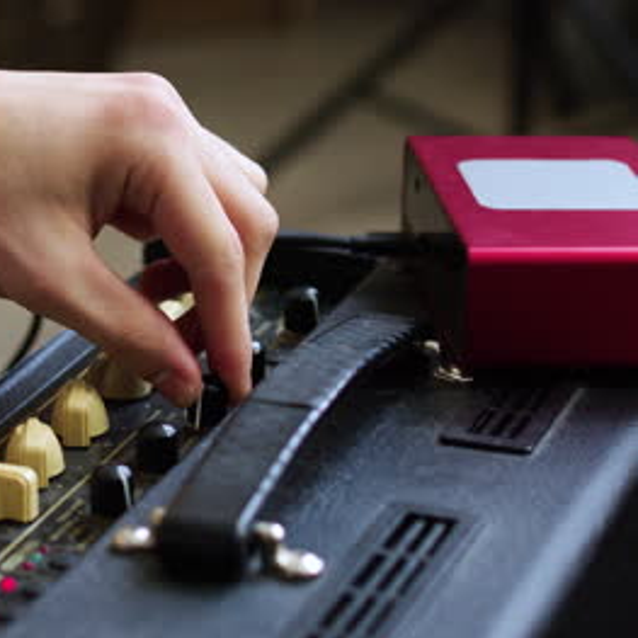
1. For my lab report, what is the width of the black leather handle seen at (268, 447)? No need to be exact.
24mm.
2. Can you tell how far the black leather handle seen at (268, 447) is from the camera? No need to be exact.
727mm.
